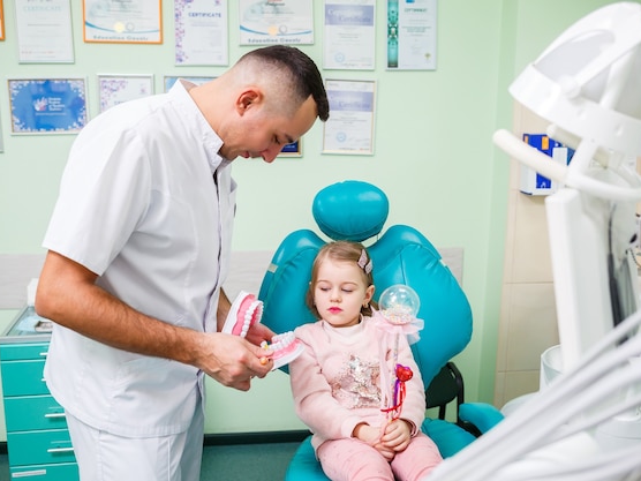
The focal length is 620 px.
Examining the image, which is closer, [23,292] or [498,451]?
[498,451]

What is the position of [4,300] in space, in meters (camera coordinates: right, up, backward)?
(-1.31, -0.25, -2.60)

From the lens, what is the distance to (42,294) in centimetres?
125

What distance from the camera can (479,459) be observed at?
0.51 m

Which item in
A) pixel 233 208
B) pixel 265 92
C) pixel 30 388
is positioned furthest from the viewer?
pixel 30 388

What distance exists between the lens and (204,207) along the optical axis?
1.48m

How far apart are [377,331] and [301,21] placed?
132 cm

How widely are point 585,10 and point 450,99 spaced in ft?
2.01

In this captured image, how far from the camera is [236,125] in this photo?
1.43m

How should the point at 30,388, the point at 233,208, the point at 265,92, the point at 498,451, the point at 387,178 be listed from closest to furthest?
the point at 498,451, the point at 265,92, the point at 233,208, the point at 30,388, the point at 387,178

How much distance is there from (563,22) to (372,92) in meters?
0.79

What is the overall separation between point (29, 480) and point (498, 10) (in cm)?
258

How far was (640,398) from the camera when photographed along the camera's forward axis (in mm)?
456

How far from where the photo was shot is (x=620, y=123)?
0.59 meters

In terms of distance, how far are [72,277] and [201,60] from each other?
1.47m

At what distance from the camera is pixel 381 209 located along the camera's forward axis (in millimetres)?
1977

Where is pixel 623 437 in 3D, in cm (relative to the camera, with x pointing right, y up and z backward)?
(37, -24, -76)

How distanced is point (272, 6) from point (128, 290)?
4.94ft

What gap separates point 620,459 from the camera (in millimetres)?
444

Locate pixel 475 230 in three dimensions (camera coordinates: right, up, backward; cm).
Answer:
(68, 5, -273)

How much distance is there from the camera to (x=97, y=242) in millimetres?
1248

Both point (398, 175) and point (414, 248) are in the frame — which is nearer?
point (414, 248)

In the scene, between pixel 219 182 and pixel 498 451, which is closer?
pixel 498 451
